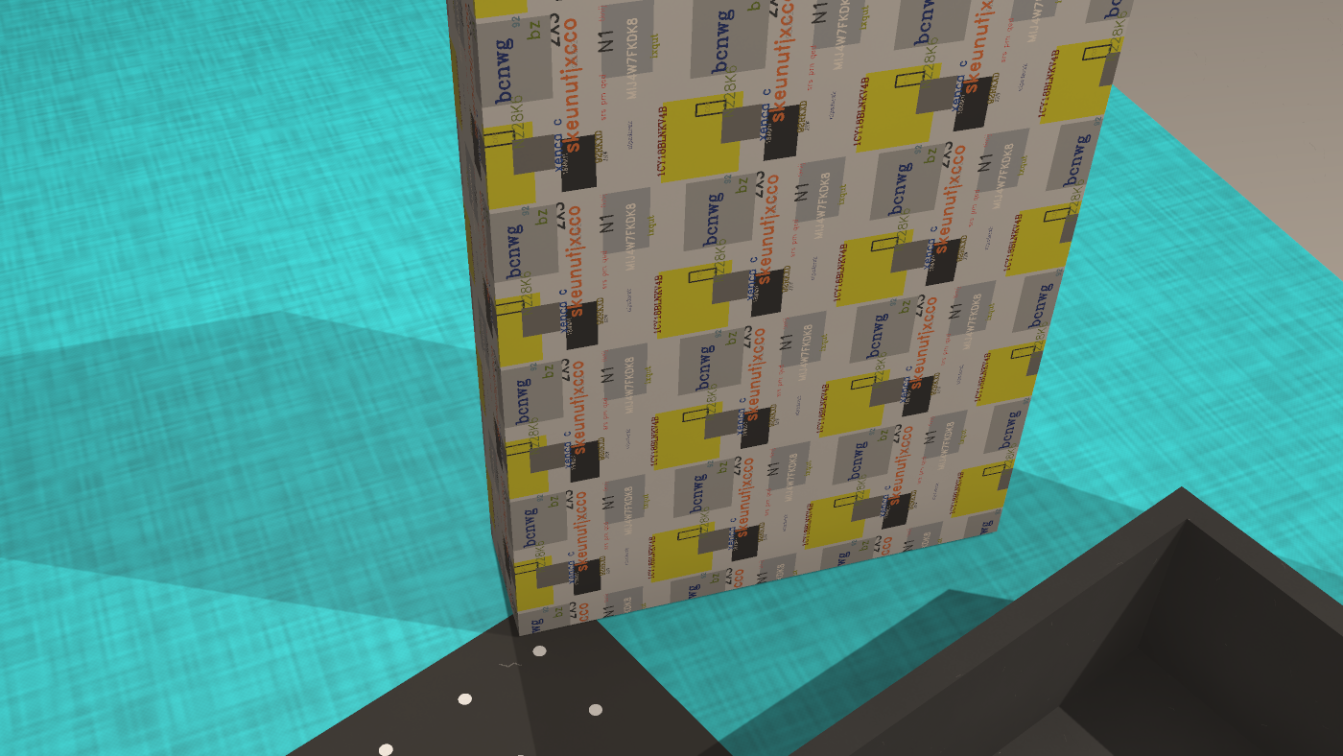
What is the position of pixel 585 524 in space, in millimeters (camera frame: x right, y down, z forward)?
(-30, 51, 536)

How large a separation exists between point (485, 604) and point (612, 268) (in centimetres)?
17.7

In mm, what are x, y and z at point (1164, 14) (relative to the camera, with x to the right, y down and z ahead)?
(688, -507, 2138)

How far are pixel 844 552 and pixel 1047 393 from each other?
0.141 m

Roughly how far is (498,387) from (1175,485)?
304 millimetres

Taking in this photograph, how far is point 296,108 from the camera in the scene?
820 mm

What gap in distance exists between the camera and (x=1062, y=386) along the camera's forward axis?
676mm

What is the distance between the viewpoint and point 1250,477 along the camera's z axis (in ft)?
2.095

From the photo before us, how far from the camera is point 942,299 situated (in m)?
0.512

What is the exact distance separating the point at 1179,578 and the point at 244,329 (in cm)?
41.2

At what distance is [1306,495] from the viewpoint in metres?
0.632

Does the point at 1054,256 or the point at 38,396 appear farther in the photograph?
the point at 38,396

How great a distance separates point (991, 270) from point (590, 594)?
0.187 m

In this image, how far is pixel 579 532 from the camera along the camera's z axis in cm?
53.8

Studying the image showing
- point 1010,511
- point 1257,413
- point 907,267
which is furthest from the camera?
point 1257,413

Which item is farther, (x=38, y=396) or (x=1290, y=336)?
(x=1290, y=336)

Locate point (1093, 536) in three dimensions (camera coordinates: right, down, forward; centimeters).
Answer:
(16.9, 6.4, 61.2)

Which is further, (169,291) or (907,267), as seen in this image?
(169,291)

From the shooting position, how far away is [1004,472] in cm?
58.7

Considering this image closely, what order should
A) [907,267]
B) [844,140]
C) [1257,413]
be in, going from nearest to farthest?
[844,140], [907,267], [1257,413]

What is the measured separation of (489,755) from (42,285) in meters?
0.338

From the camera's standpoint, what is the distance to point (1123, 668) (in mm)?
561

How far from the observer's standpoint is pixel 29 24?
0.876 m
